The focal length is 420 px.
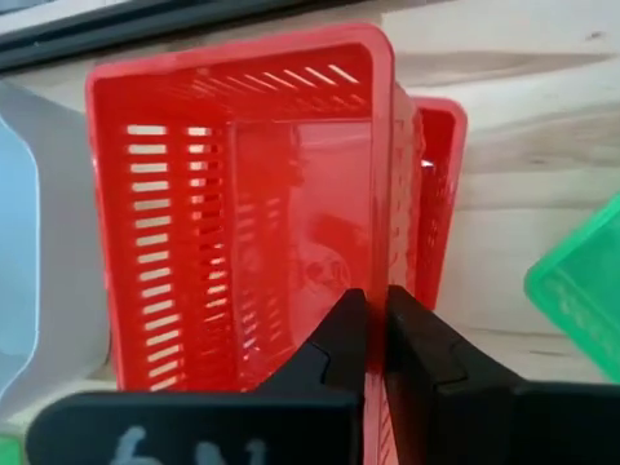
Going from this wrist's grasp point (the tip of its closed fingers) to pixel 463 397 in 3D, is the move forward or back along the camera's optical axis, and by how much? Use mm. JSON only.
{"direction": "back", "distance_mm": 57}

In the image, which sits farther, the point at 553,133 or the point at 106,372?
the point at 106,372

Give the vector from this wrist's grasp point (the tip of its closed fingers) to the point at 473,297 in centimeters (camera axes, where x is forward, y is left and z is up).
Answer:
(10.2, -6.9, -1.4)

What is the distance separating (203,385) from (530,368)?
0.155 m

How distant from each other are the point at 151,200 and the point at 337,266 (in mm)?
74

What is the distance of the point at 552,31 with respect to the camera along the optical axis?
197 mm

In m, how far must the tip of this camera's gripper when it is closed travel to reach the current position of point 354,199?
0.059

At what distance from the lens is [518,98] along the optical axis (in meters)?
0.201

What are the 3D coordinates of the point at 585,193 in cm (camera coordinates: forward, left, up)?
(19.0, -12.9, 1.8)

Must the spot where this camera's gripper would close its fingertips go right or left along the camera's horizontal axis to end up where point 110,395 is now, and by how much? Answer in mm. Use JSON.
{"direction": "left", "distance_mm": 32}

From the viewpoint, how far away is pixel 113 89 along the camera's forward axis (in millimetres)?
137

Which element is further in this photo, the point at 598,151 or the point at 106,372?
the point at 106,372

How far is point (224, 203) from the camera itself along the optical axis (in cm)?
17.9

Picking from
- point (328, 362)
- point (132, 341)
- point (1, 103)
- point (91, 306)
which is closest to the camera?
point (328, 362)

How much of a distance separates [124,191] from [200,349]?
7.2 centimetres

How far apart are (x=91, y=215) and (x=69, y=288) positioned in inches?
1.88

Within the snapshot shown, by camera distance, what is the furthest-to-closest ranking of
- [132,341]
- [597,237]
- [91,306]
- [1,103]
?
[91,306], [1,103], [597,237], [132,341]

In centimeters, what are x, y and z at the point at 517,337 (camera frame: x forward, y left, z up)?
(20.3, -10.3, -5.2)

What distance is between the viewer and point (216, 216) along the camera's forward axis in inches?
7.00

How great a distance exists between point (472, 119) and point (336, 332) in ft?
0.560

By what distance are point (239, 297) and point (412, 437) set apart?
127 millimetres

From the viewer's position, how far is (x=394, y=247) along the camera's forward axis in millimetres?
100

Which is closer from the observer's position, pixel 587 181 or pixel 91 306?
pixel 587 181

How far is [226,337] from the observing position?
0.186 meters

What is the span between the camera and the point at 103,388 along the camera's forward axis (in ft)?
1.022

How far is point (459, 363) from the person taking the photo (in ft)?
0.212

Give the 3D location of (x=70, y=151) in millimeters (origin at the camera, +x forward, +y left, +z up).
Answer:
(257, 144, 49)
